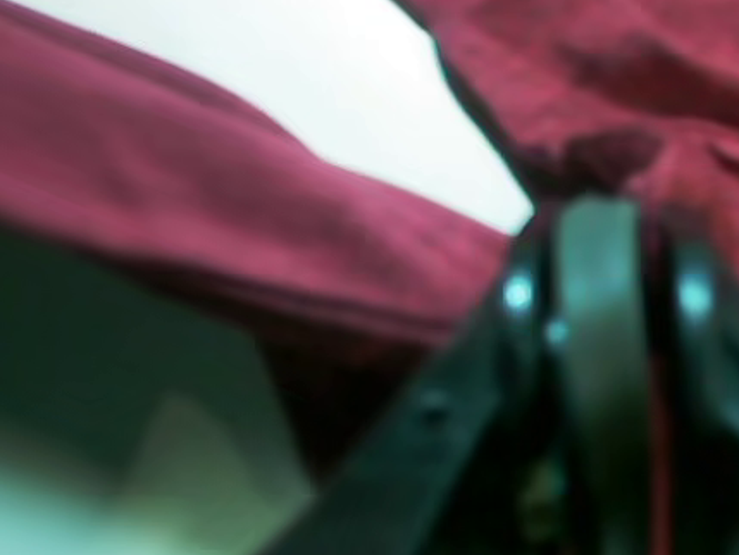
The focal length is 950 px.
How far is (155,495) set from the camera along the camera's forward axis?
0.685 feet

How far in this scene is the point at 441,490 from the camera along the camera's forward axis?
0.08 meters

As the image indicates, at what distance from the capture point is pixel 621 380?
0.09 metres

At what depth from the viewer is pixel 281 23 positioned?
224 mm

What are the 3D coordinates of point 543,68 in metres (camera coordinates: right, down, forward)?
(0.035, -0.042, 0.191)

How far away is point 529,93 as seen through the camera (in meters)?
0.19

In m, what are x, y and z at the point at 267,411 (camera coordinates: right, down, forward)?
(-0.019, 0.028, 0.207)

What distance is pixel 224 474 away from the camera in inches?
8.13

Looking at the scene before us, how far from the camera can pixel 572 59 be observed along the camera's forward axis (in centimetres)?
18.8

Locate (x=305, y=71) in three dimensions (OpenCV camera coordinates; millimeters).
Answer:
(-12, -44, 220)

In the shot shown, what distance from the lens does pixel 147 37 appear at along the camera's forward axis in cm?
23.1

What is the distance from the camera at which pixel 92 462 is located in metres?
0.21
